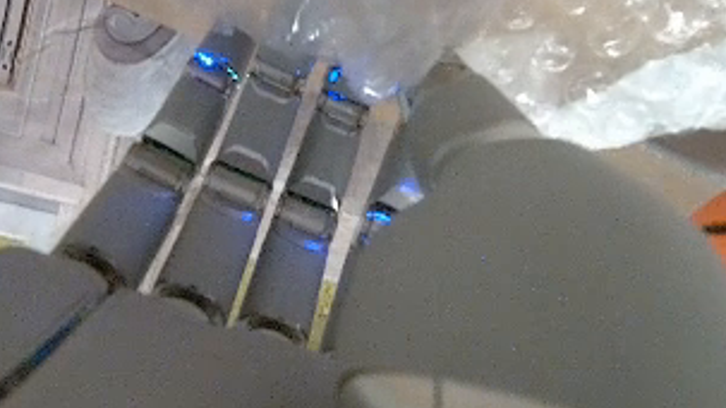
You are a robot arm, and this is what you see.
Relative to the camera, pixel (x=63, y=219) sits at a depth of 445 millimeters.
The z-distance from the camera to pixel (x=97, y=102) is 434 millimeters.
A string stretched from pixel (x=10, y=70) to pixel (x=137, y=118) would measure 108 millimeters.
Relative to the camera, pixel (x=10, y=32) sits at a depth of 404 millimeters.
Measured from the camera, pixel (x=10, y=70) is 408 millimeters away.
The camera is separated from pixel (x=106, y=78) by 433 millimeters.
